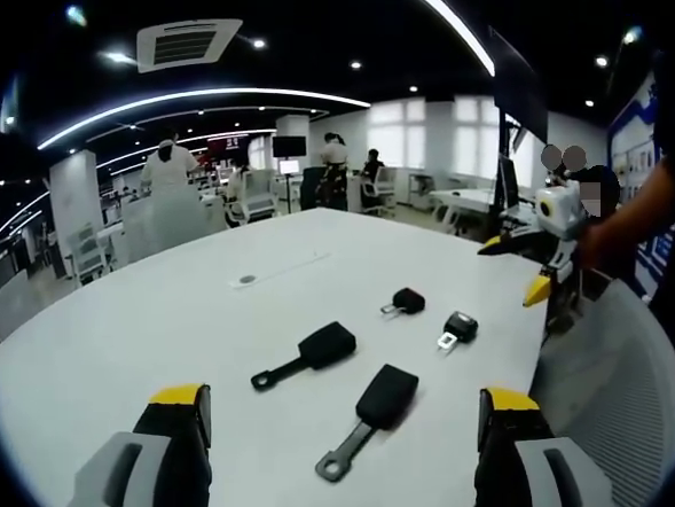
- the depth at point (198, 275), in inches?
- 24.1 inches
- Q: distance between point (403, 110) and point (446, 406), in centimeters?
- 510.1 centimeters
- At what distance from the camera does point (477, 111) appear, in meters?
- 3.137 meters
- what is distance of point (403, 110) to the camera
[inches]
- 162.9 inches
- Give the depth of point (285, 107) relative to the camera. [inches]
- 199.6 inches
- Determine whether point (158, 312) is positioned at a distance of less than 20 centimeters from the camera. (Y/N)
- N
